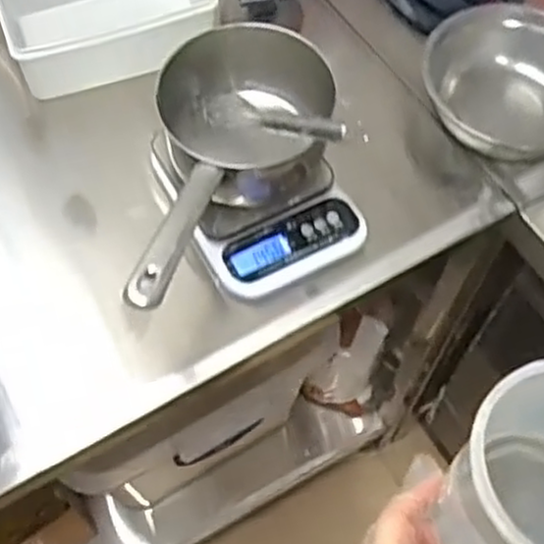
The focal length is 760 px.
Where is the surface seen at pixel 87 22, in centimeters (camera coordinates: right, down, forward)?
(-20.6, -27.9, 85.1)

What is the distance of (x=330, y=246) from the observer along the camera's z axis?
2.344 feet

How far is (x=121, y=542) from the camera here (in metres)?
1.296

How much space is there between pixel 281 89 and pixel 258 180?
0.087 meters

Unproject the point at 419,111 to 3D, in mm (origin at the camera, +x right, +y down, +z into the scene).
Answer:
(157, -172, 831)

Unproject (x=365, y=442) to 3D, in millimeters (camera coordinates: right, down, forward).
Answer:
(168, 307, 1378)

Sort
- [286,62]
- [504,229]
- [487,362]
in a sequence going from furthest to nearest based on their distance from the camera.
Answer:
[487,362] > [504,229] > [286,62]

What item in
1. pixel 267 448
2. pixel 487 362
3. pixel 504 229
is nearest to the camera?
pixel 504 229

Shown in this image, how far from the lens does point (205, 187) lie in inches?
24.71

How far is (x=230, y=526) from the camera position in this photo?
1.378 meters

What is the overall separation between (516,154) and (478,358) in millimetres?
354

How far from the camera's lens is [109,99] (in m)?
0.826

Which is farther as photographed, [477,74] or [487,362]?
[487,362]

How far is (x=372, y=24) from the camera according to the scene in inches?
35.53

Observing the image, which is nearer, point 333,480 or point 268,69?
point 268,69

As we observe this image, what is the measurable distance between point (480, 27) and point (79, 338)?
0.694 m

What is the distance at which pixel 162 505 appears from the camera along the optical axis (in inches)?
53.31

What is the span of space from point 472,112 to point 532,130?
0.208 ft

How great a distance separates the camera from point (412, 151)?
81.9 cm

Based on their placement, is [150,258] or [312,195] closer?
[150,258]

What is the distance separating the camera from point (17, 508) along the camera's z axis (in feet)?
3.631

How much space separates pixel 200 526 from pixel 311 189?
2.878ft

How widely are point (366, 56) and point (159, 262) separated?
414 mm
